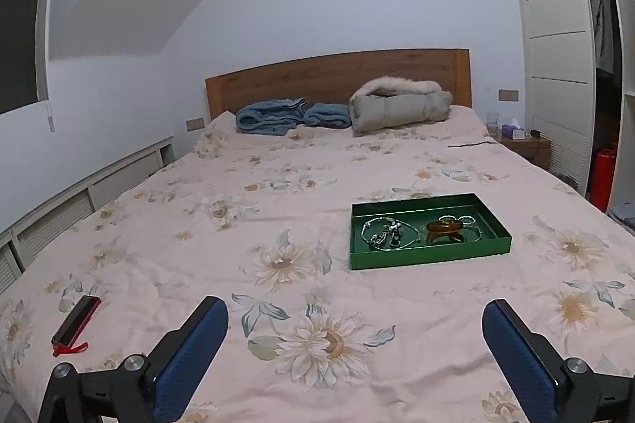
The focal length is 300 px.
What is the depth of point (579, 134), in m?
1.342
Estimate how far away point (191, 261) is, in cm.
57.9
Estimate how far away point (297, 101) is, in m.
1.665
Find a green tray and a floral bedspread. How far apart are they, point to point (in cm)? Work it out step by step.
Green tray: pixel (420, 211), depth ≈ 70.2 cm
Floral bedspread: pixel (344, 386), depth ≈ 30.9 cm
Gap in the image plane ≈ 26.2 cm
Depth gap = 70.2 − 30.9 = 39.3 cm
Total distance = √(gap in the image plane² + depth gap²) = √(26.2² + 39.3²) = 47.2 cm
